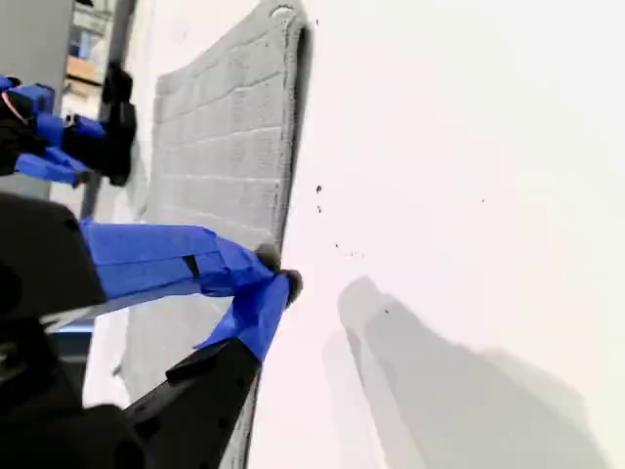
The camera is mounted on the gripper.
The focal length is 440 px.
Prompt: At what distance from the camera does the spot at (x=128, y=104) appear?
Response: Approximately 59.5 centimeters

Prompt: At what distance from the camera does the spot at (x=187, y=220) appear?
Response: Approximately 31.8 centimeters

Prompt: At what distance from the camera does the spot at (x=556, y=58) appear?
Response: Approximately 9.5 centimeters

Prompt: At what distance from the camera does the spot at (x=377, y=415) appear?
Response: Approximately 13.1 centimeters

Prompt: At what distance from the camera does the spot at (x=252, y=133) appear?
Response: Approximately 22.8 centimeters

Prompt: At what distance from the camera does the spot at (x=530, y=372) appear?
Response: Approximately 9.4 centimeters

